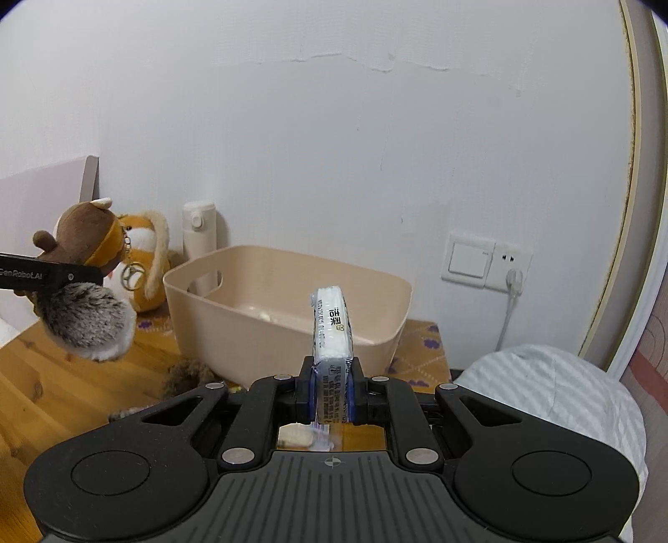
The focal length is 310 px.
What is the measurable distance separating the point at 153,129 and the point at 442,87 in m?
0.569

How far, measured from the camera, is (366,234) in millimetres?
543

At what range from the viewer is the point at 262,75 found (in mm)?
450

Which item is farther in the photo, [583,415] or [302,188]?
[302,188]

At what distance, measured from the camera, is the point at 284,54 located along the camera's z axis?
1.405ft

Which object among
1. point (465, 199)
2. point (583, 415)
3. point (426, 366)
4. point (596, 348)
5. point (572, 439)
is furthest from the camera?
point (596, 348)

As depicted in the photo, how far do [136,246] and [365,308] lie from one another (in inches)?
15.54

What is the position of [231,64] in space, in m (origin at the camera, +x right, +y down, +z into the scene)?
(-0.188, -0.427, 0.443)

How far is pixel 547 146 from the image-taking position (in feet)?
1.381

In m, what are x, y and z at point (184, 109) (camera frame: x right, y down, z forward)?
(-0.294, -0.364, 0.488)

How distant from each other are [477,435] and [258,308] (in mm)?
508

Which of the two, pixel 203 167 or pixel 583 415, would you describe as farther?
pixel 203 167

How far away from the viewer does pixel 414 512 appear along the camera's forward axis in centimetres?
4.1

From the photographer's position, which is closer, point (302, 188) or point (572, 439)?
point (572, 439)

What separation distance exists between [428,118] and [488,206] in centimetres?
18.4

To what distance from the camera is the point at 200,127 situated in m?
0.501

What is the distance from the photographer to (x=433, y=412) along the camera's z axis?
0.084 m

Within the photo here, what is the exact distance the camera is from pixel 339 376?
0.115 m

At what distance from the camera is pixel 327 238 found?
1.826 ft

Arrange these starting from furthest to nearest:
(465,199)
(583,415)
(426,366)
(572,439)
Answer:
1. (465,199)
2. (426,366)
3. (583,415)
4. (572,439)

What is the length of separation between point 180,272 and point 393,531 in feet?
1.391

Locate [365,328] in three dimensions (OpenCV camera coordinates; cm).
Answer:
(5.1, 5.5, 48.6)

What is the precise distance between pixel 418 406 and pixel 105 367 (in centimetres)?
45.1
